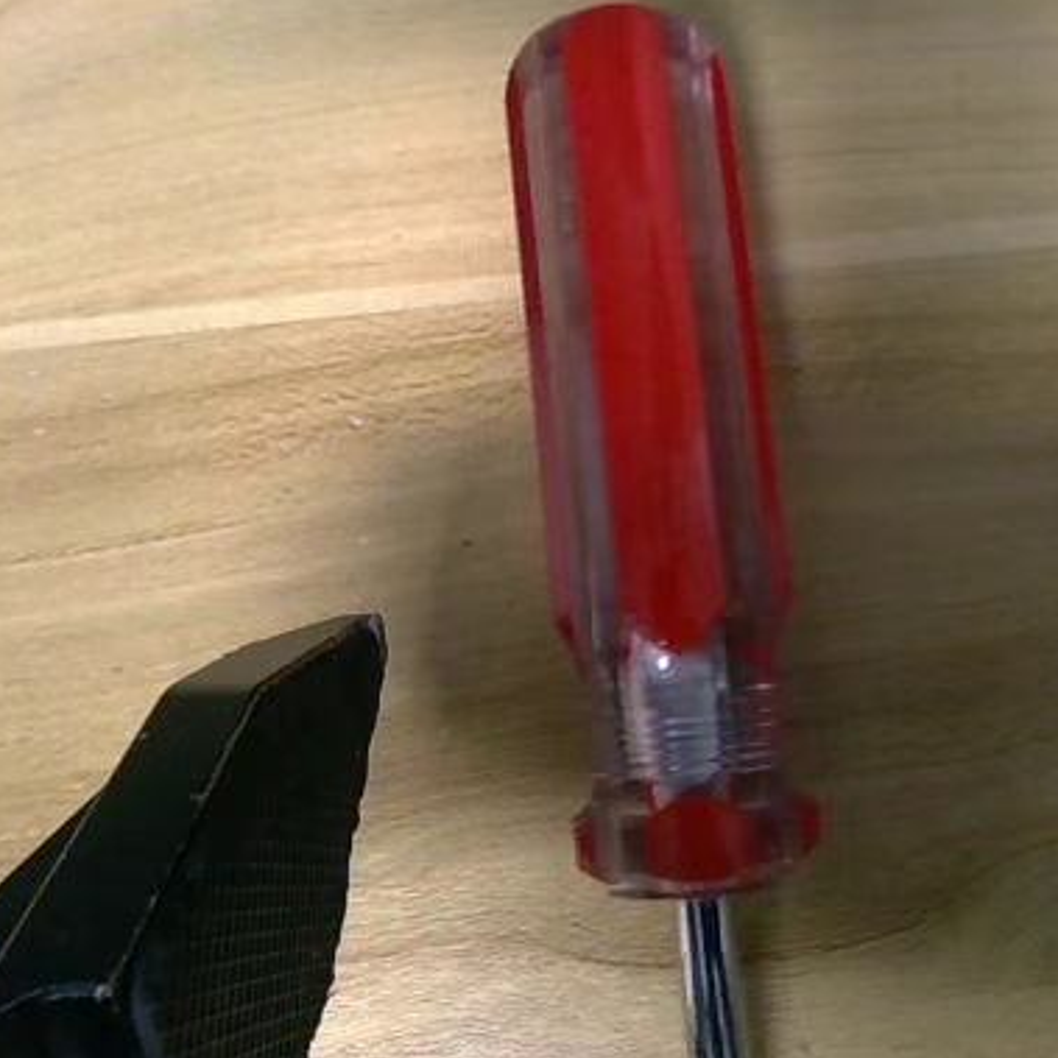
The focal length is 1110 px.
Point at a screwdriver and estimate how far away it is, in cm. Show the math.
Position in the image: (665, 534)
Endpoints: (555, 624), (789, 601)
Size in pixels = sqrt((789 - 555)**2 + (624 - 601)**2) = 235 px
Actual size ~ 2.3 cm
Distance = focal length * actual size / size in pixels = 1110 * 2.3 / 235 = 10.9 cm
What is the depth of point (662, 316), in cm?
10.8
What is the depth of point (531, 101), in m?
0.115
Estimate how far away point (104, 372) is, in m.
0.132
